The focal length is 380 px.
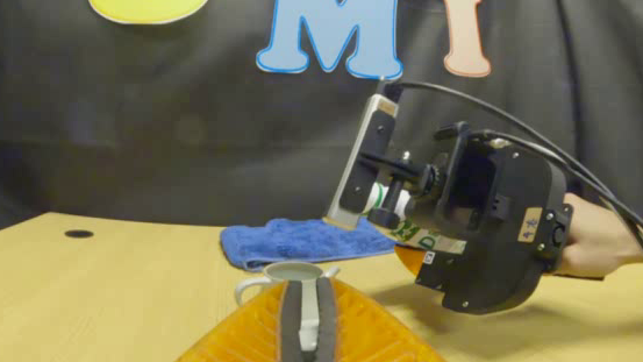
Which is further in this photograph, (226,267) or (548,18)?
(548,18)

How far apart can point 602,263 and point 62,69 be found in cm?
100.2

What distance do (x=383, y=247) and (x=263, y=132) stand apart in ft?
1.268

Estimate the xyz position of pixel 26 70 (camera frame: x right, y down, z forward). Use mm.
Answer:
(-702, -259, 645)

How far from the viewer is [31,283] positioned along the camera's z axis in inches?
14.78

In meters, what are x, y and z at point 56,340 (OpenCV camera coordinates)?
(-0.254, 0.196, 0.268)

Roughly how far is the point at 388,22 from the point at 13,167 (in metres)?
1.030

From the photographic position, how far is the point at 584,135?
85.5 cm

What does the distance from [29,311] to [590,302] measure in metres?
0.683

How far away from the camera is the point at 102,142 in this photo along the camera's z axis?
736mm

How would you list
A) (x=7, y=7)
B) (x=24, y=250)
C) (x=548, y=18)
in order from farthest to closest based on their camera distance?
(x=548, y=18), (x=7, y=7), (x=24, y=250)

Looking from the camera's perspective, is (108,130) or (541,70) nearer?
(108,130)

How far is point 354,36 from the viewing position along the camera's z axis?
83.6cm

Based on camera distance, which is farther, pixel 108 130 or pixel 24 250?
pixel 108 130

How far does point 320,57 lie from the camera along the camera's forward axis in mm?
823

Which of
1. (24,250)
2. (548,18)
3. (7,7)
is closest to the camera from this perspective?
(24,250)

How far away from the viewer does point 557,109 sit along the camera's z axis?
2.956 ft

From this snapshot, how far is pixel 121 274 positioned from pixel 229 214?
0.373 meters

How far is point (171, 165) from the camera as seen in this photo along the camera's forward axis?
2.582ft

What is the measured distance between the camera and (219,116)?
2.600 ft

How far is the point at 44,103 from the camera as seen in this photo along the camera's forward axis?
677mm

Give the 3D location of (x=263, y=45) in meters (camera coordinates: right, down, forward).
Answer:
(-0.131, -0.340, 0.785)

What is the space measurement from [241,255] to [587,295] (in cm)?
52.8
